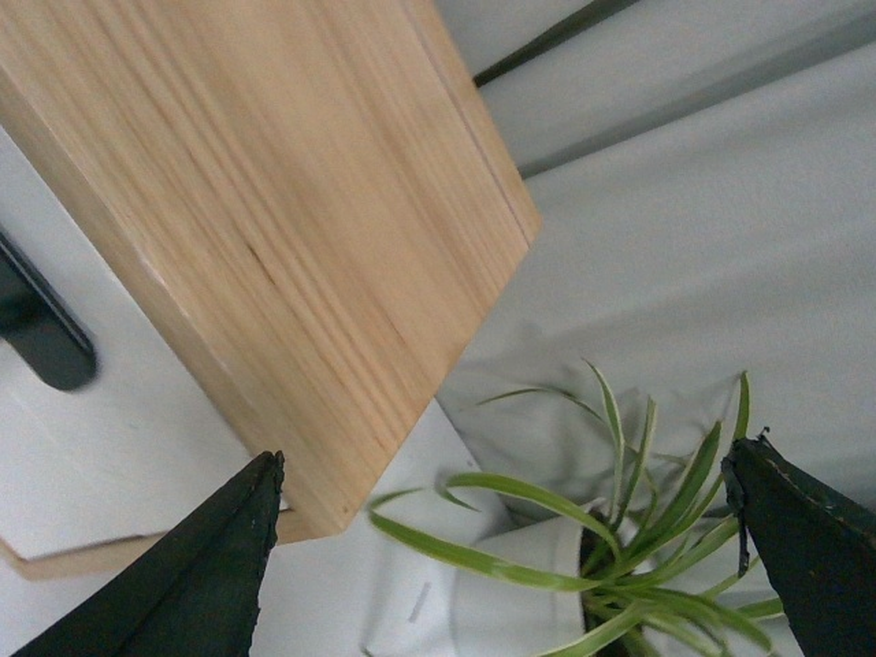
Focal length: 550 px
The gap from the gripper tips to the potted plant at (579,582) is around 34.3 cm.
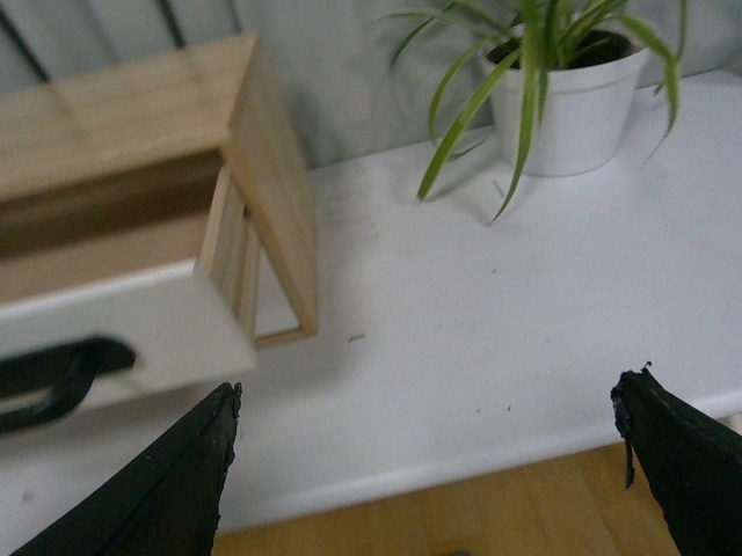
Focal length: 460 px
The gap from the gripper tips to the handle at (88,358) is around 19.8 cm.
